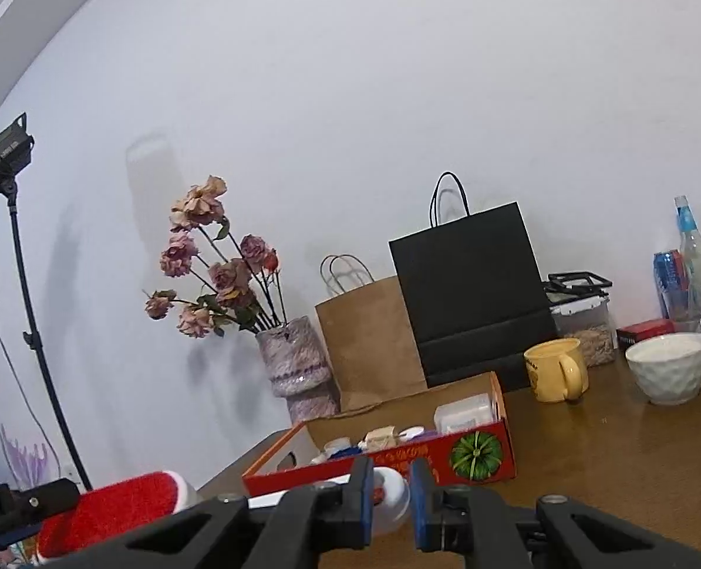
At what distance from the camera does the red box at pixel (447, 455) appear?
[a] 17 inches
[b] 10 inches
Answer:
a
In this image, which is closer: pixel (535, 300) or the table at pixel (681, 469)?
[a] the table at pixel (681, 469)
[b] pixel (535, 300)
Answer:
a
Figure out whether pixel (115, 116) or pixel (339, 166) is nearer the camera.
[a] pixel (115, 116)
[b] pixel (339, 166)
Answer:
b
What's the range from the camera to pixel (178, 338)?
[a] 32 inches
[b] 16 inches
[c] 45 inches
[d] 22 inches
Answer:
c
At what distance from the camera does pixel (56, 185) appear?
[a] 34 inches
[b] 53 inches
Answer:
b
